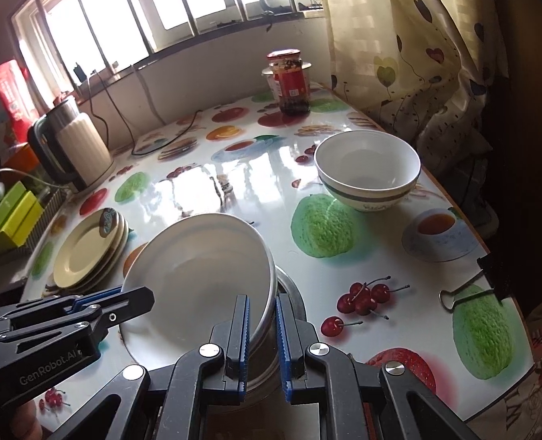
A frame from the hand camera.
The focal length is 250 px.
### Distance from the surface at (181, 370) to the surface at (219, 122) in mm? Number only.
563

### Could you check which is nearer to the camera, the surface at (96, 186) or the surface at (380, 320)?
surface at (380, 320)

### Let me know the depth of the surface at (393, 52). I need it in mm. Number only.
398

### Quick one: the surface at (219, 122) or the surface at (181, 370), which is farther out from the camera?
surface at (219, 122)

### Determine the distance from the surface at (406, 230) to the surface at (380, 320). I need it in mm. Number only.
103

### For the surface at (406, 230) and the surface at (143, 112), which is farther from the camera?
surface at (143, 112)

### how far is the surface at (143, 112) from the surface at (96, 186) in real life
I need it in mm. Number only.
286

